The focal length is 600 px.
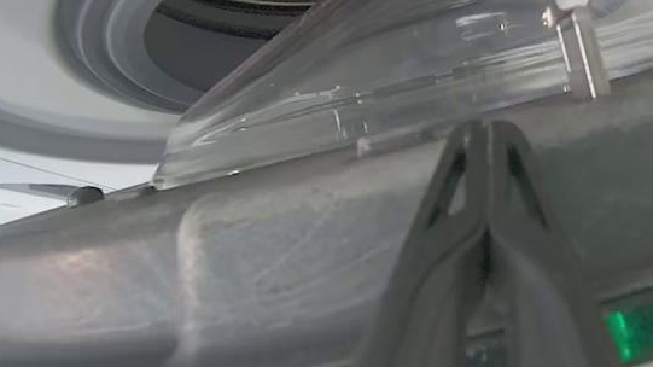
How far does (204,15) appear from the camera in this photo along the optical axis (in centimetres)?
40.5

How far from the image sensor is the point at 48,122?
1.247 feet

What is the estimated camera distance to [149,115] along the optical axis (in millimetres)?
398

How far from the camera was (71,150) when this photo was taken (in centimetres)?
40.1

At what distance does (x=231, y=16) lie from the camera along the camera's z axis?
41.9 cm

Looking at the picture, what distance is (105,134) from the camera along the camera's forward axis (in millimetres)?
409

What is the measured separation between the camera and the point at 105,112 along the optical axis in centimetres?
38.3
